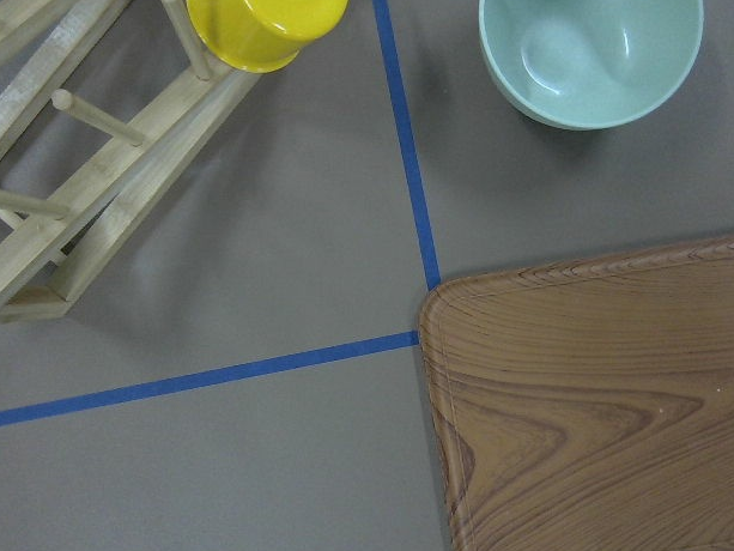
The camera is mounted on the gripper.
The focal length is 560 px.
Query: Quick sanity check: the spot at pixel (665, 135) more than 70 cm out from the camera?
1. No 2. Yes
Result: 1. No
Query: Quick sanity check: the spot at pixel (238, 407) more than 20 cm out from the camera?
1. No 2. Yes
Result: 2. Yes
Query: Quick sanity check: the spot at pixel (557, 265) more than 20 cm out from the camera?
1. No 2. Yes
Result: 2. Yes
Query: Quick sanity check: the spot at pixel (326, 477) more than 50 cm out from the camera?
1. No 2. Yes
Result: 1. No
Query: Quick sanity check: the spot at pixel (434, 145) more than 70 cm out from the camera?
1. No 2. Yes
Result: 1. No
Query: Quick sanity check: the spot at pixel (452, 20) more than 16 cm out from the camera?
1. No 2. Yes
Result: 2. Yes
